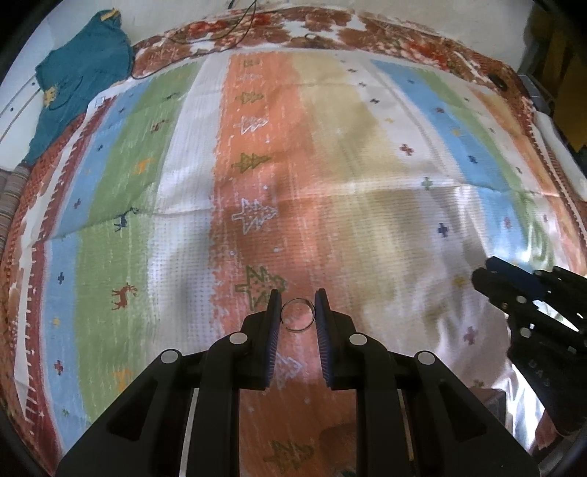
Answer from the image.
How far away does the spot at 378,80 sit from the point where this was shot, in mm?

About 327 millimetres.

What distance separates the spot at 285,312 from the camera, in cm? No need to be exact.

About 17 centimetres.

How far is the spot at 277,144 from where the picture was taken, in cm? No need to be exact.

About 24 centimetres.

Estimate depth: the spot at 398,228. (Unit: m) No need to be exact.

About 0.20 metres.

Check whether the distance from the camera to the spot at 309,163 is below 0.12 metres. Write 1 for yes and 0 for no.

0

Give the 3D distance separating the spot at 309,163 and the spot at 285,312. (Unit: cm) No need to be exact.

About 15 centimetres.

